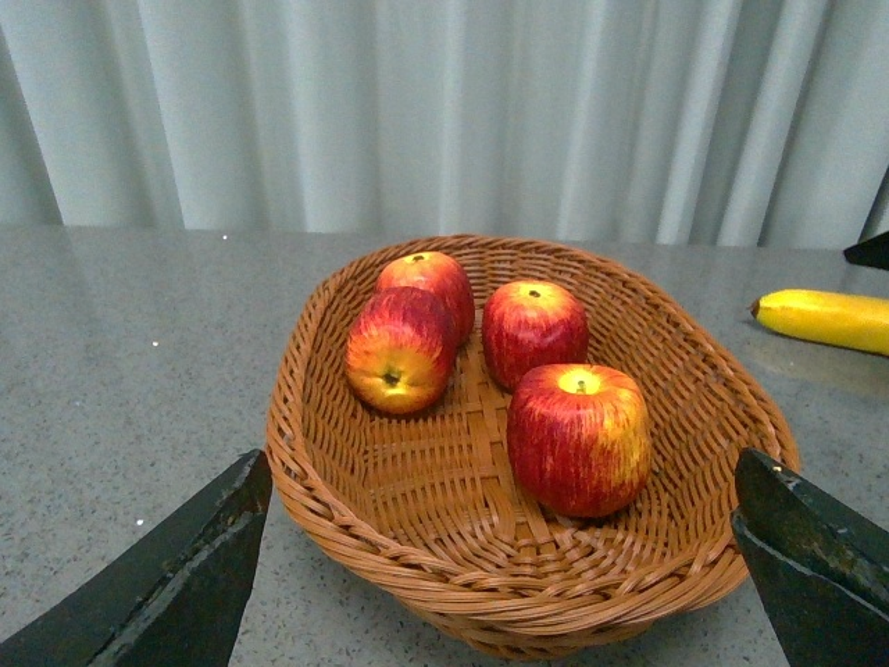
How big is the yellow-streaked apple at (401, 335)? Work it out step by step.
Physical size ≈ 7.5 cm
Opposite edges: (401, 286), (401, 413)
Apparent size = 413 − 286 = 127 px
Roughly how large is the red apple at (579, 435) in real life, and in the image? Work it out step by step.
Physical size ≈ 7.1 cm
Opposite edges: (579, 364), (579, 516)
Apparent size = 516 − 364 = 152 px
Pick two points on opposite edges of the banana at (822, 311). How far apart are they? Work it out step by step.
Physical size ≈ 4.1 cm
Opposite edges: (817, 341), (826, 291)
Apparent size = √((826 − 817)² + (341 − 291)²) = 51 px
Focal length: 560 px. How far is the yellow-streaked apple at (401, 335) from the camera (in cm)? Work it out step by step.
Distance = focal length × physical size / apparent size = 560 × 7.5 / 127 = 33.1 cm
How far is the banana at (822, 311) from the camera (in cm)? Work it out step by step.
Distance = focal length × physical size / apparent size = 560 × 4.1 / 51 = 45.0 cm
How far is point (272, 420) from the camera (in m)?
0.248
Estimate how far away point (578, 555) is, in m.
0.251
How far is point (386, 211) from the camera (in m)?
0.705
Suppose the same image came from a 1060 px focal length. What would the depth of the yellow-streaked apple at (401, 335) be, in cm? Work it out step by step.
Distance = focal length × physical size / apparent size = 1060 × 7.5 / 127 = 62.6 cm
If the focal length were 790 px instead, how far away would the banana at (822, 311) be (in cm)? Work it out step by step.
Distance = focal length × physical size / apparent size = 790 × 4.1 / 51 = 63.5 cm
